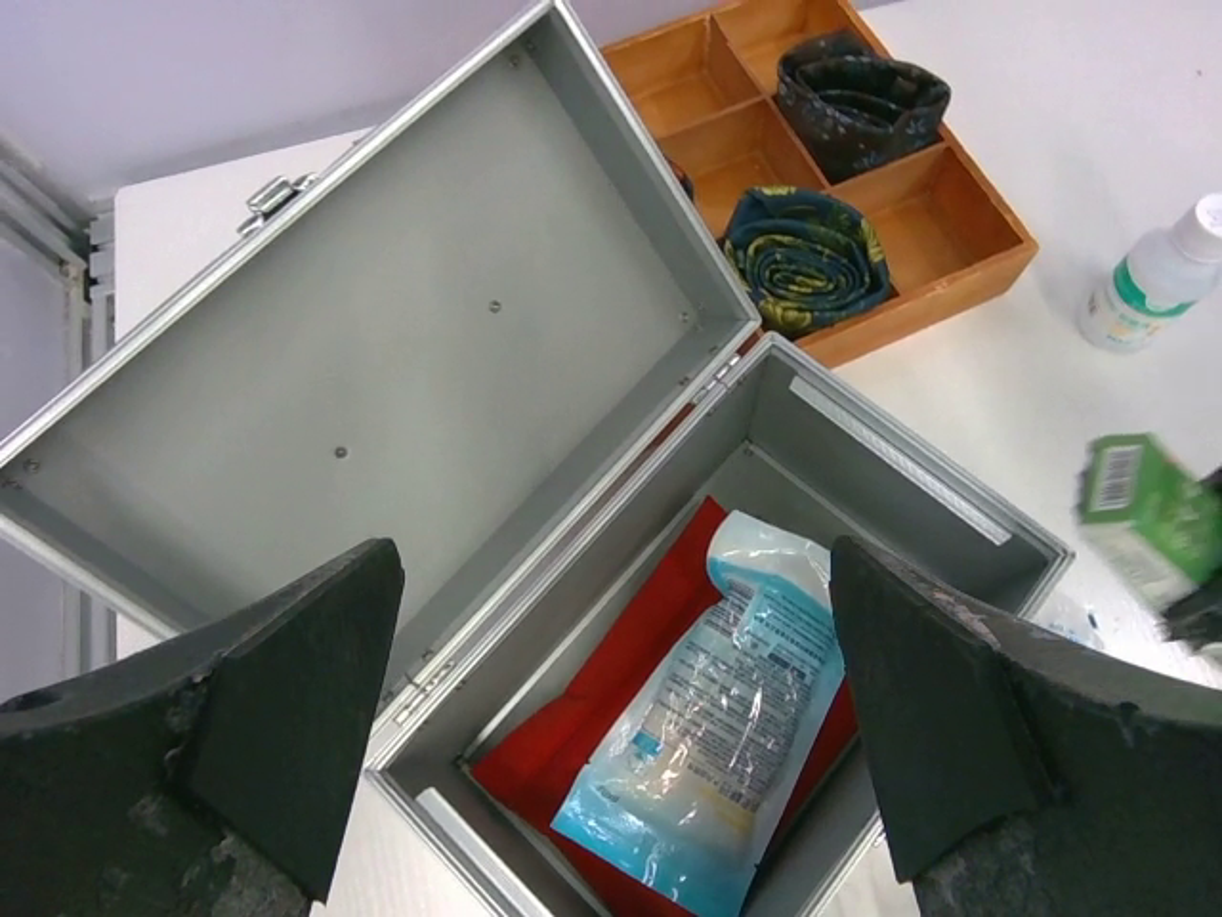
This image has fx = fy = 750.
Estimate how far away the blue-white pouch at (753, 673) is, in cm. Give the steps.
True span: about 17.2 cm
Edge pixels: (638, 879), (824, 550)
Span in the image = sqrt((824 - 638)^2 + (879 - 550)^2) = 378 px
Depth = focal length * true span / span in the image = 750 * 17.2 / 378 = 34.1 cm
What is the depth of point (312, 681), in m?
0.106
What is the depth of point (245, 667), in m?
0.088
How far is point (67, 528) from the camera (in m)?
0.241
